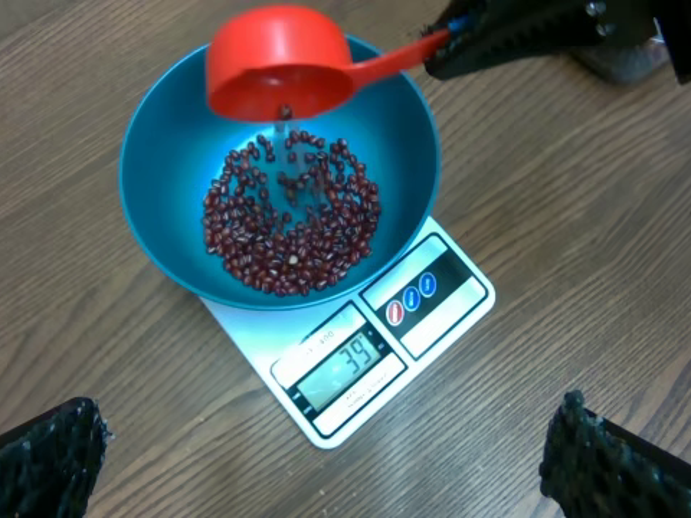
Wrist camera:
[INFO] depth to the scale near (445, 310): 0.30 m
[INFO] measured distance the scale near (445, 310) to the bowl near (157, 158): 0.20 m
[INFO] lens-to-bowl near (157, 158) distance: 0.27 m
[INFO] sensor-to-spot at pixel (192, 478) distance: 0.29 m
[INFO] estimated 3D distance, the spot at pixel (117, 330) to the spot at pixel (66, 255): 0.07 m
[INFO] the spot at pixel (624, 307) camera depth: 0.32 m
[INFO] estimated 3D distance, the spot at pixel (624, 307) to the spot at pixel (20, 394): 0.41 m
